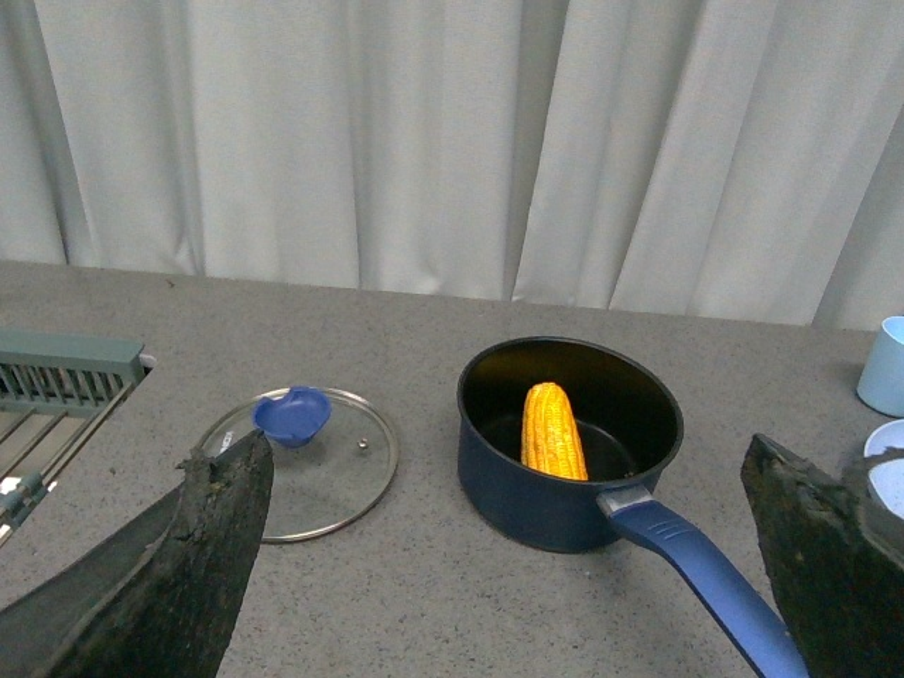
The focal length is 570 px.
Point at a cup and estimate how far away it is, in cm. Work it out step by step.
Pixel: (880, 389)
Edges: (880, 329), (880, 411)
Size in pixels = 411 - 329 = 82 px
Physical size ~ 8.6 cm
Depth = focal length * physical size / size in pixels = 570 * 8.6 / 82 = 59.8 cm
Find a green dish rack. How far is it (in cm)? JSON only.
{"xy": [61, 380], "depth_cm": 61.0}
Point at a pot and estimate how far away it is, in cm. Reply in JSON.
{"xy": [626, 410], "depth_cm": 48.6}
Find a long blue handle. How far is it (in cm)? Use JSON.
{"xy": [647, 523], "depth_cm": 33.7}
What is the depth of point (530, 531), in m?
0.410
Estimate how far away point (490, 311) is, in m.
0.711
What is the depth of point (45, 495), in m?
0.460
